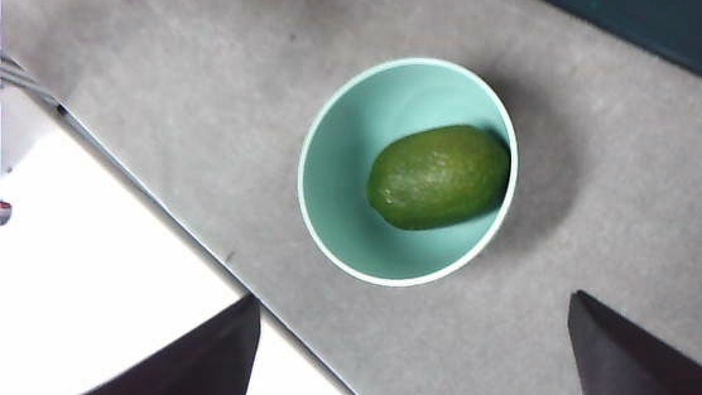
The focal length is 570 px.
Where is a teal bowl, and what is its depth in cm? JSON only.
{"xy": [402, 97], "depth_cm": 32.7}
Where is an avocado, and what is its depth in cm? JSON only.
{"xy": [436, 177], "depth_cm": 29.1}
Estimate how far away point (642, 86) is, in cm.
31.1
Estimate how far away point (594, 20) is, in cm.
32.5
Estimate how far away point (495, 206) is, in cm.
30.3
